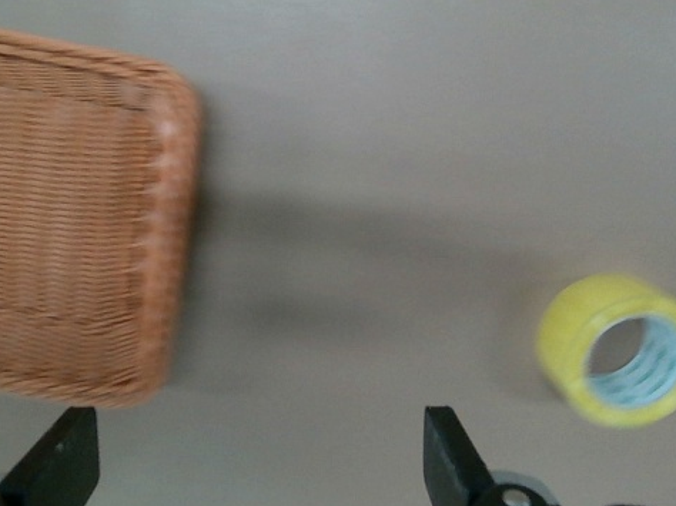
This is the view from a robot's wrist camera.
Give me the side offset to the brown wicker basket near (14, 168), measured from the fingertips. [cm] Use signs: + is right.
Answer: -20.2
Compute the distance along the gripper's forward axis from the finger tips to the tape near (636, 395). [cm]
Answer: 25.1
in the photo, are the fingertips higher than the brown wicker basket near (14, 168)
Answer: no
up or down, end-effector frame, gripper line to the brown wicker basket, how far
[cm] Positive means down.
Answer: -7.1
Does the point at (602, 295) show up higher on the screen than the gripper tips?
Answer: yes
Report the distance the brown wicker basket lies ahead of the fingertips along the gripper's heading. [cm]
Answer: 25.6
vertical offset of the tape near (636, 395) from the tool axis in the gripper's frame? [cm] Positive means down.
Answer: 10.4
